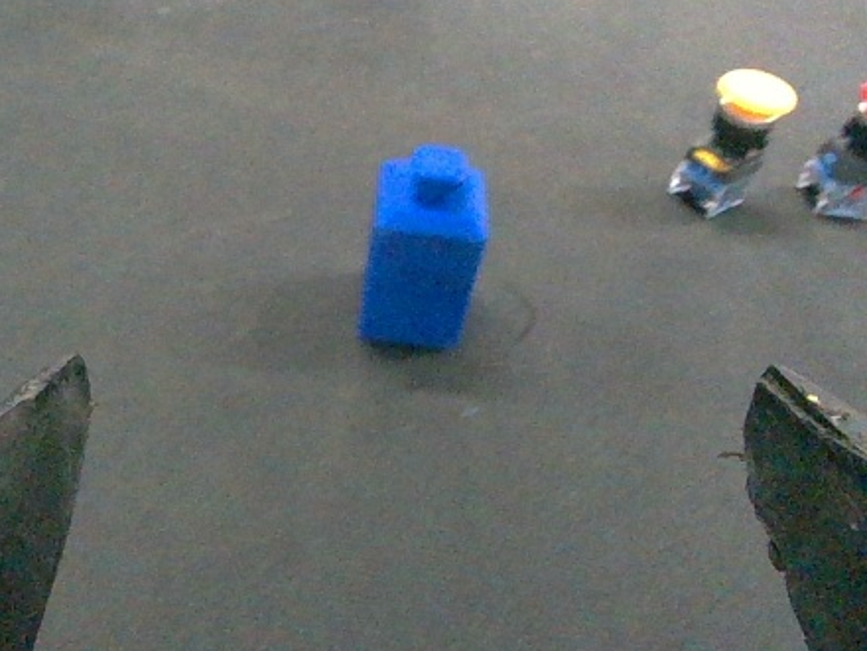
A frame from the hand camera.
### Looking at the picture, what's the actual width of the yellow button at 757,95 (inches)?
Somewhere near 1.6 in.

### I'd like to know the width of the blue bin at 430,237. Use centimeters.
Approximately 4.5 cm.

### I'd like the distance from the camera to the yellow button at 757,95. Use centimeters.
It's about 41.8 cm away.

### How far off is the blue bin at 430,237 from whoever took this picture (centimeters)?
Maybe 32.3 cm.

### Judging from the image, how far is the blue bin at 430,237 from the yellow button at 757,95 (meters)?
Roughly 0.219 m in a straight line.

